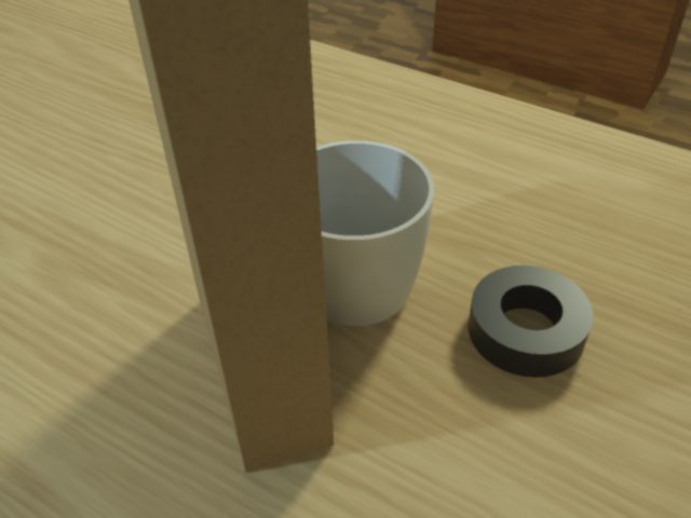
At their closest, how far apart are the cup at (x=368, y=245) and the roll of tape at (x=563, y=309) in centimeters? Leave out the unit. 3.1
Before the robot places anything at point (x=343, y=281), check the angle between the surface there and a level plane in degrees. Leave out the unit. 84
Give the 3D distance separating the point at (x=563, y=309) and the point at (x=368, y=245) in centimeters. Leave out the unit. 11.1
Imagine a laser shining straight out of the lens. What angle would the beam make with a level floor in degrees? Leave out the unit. 44
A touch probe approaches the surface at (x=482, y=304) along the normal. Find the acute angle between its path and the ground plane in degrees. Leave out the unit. 90
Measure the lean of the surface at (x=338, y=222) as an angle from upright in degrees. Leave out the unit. 10
